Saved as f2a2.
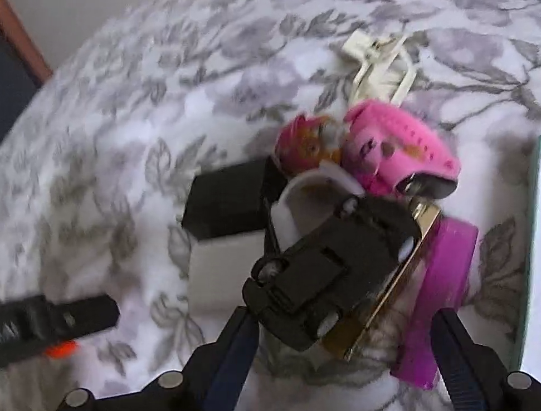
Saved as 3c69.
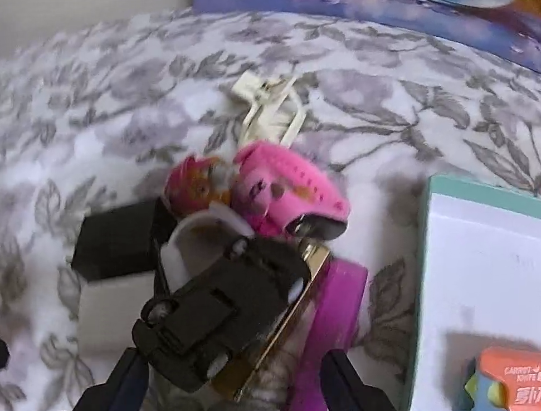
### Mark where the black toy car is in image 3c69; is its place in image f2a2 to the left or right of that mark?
right

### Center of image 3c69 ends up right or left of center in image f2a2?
right

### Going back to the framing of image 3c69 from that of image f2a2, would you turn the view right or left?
right

